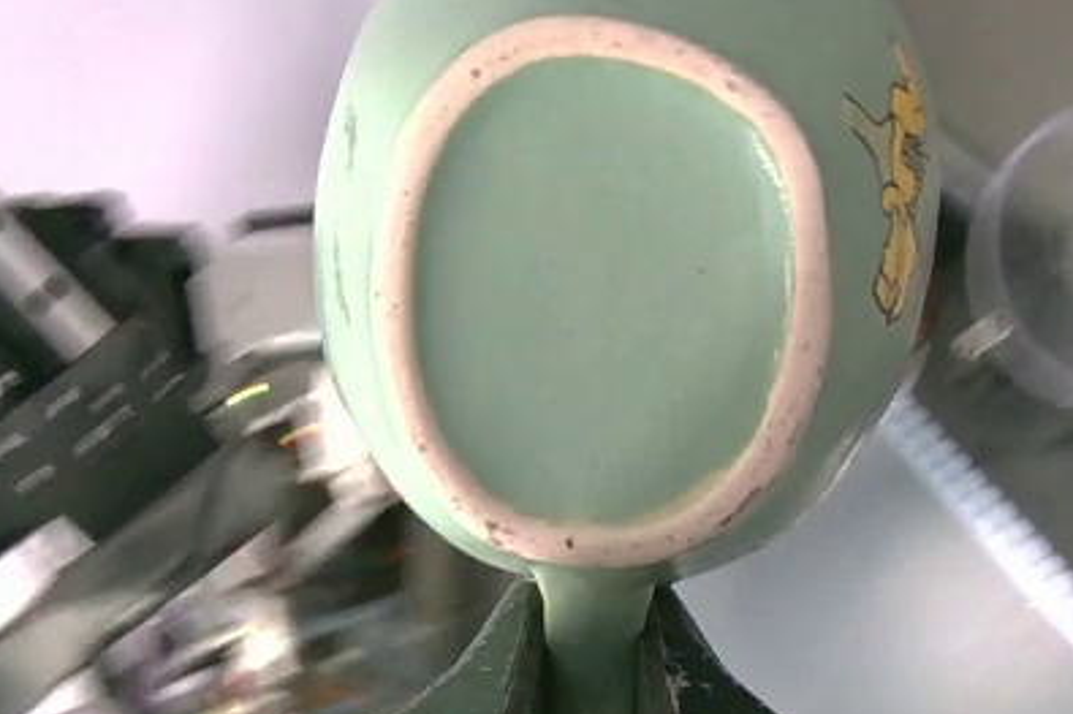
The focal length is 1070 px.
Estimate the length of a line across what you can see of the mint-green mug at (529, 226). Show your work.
Real size ≈ 6.1 cm
Opposite edges: (340, 86), (844, 459)
Size in the image = sqrt((844 - 340)^2 + (459 - 86)^2) = 627 px
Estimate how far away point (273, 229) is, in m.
0.594
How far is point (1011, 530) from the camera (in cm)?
47.2
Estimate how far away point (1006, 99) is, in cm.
43.1
